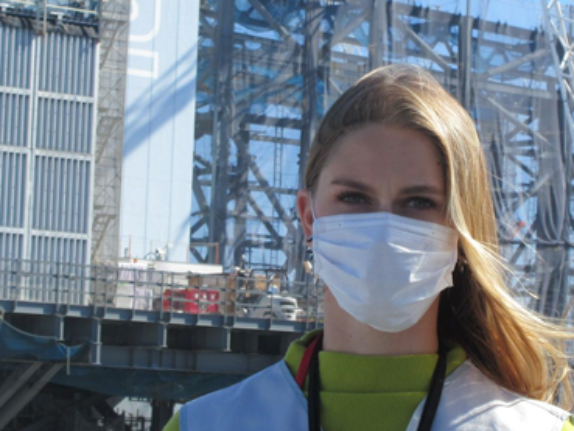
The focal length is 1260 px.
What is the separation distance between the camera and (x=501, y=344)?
4350mm

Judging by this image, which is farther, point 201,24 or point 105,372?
point 201,24

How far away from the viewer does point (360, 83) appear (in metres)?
4.24

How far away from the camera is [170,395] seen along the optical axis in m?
36.7

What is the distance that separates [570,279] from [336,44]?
1475 centimetres

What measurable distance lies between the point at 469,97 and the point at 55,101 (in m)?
21.0

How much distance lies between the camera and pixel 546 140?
183ft

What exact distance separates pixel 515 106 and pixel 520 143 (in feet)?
5.50

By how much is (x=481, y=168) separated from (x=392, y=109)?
39 cm

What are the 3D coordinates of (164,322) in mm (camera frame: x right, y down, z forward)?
(-3414, 2985, 35114)

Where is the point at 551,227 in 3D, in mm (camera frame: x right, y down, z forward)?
(11594, 546, 55292)

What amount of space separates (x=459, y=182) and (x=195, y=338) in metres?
33.0

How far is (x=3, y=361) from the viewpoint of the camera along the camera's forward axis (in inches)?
1355

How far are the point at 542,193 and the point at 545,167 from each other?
1215mm

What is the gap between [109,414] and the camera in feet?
129

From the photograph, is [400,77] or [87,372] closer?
[400,77]

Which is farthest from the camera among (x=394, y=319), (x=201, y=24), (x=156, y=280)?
(x=201, y=24)

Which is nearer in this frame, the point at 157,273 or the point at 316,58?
the point at 157,273

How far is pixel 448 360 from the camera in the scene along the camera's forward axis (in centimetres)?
425

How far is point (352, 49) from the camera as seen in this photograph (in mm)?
53023

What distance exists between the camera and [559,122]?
56.8 m

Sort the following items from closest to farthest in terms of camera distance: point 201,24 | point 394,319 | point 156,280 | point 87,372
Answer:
1. point 394,319
2. point 87,372
3. point 156,280
4. point 201,24

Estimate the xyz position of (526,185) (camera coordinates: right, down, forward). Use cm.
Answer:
(1053, -130, 5556)
